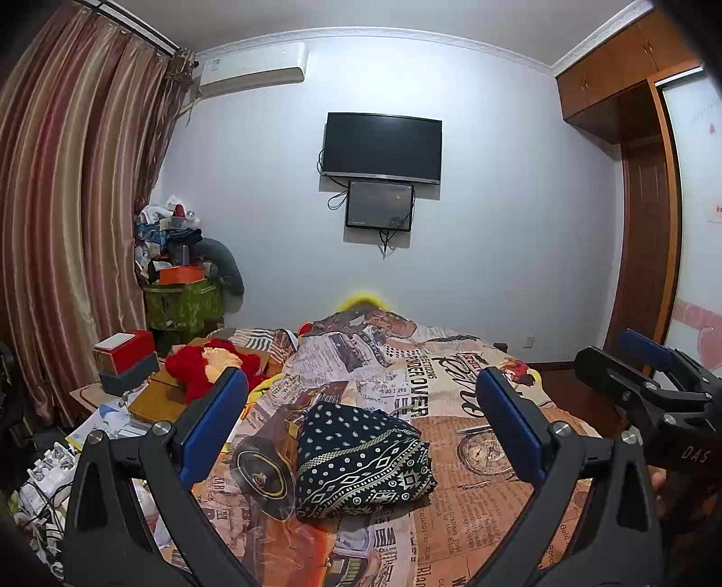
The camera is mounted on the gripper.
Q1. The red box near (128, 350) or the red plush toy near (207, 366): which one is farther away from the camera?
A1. The red box.

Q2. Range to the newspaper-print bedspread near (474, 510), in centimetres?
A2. Roughly 26.0 cm.

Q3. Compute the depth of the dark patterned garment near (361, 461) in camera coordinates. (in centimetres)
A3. Roughly 36.4 cm.

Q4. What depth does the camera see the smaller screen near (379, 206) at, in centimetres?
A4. Roughly 161.1 cm.

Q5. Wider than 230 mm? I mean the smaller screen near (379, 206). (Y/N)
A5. Y.

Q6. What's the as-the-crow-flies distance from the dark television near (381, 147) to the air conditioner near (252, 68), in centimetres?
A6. Roughly 113.3 cm.

